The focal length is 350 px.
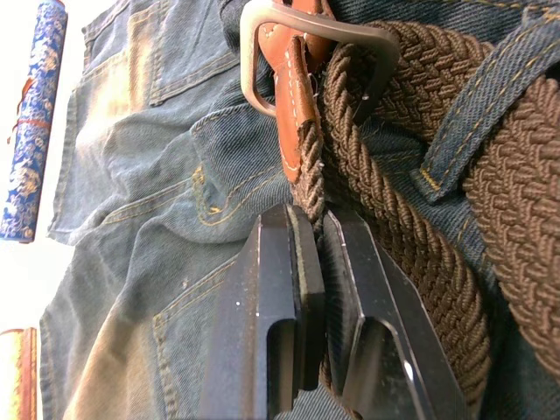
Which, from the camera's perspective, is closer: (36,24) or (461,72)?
(461,72)

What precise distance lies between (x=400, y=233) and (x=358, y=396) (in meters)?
0.042

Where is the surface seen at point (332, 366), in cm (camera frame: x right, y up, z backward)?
(1.1, -3.1, -6.8)

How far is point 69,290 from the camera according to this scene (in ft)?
0.942

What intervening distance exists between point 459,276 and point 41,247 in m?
0.495

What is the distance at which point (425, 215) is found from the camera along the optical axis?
10.8 cm

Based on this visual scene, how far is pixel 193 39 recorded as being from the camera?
10.21 inches

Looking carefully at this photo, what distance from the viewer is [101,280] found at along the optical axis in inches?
10.45

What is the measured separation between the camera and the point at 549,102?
78 millimetres

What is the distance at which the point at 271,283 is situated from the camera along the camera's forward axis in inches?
2.45

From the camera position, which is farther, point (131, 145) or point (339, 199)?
point (131, 145)

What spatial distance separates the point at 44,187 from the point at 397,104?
1.670 feet

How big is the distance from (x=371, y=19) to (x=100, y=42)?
42.1 centimetres

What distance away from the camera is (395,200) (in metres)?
0.090

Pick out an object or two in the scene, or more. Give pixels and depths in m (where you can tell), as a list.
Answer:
- braided belt [411,219]: 0.089 m
- buckle [263,66]

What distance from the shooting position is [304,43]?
3.68 inches

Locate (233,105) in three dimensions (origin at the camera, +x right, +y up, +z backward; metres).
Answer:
(-0.023, 0.051, -0.169)
